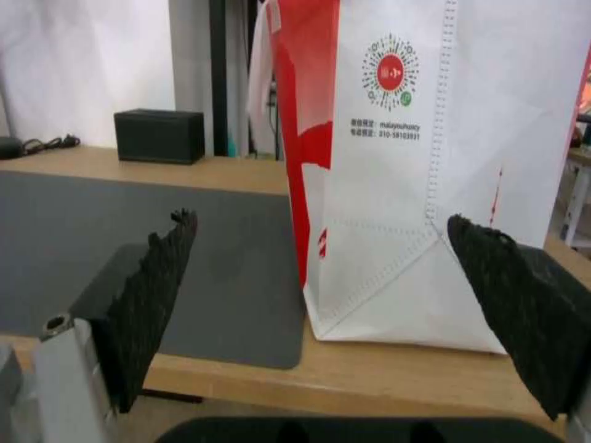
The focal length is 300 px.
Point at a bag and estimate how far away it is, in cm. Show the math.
Pixel: (394, 184)
Endpoints: (289, 177), (561, 177)
Size in pixels = 561 − 289 = 272 px
Actual size ≈ 23.9 cm
Distance from the camera = focal length × actual size / size in pixels = 300 × 23.9 / 272 = 26.4 cm
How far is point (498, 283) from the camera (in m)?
0.095
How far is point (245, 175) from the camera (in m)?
0.755
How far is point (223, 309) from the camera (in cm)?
34.4
